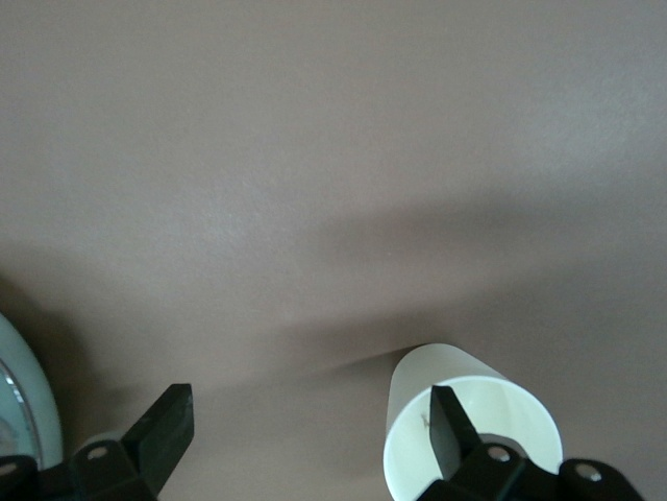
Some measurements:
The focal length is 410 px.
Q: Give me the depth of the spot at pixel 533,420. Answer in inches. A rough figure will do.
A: roughly 7 inches
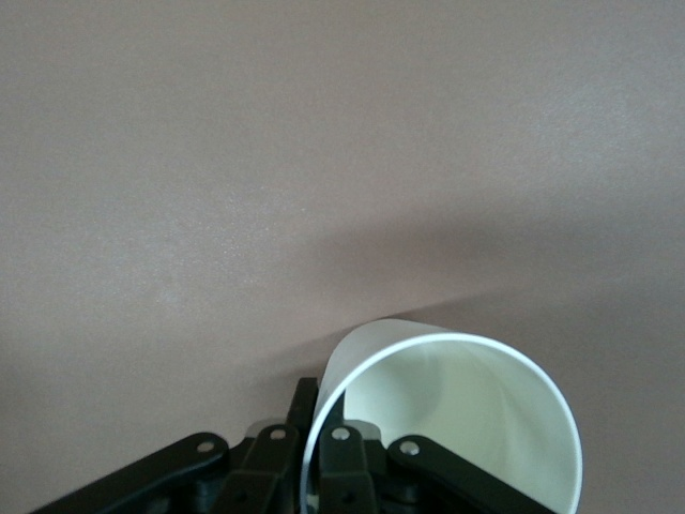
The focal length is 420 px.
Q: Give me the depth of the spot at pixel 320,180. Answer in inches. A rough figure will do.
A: roughly 7 inches
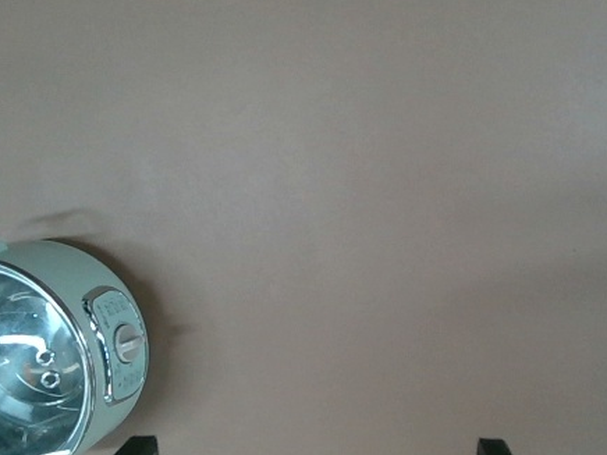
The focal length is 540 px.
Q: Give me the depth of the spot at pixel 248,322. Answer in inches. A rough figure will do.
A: roughly 25 inches
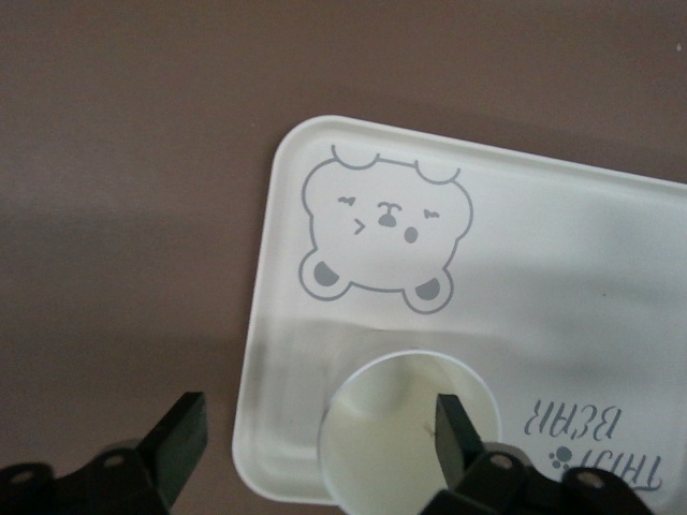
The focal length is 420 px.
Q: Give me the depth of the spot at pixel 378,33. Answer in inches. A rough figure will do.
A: roughly 10 inches
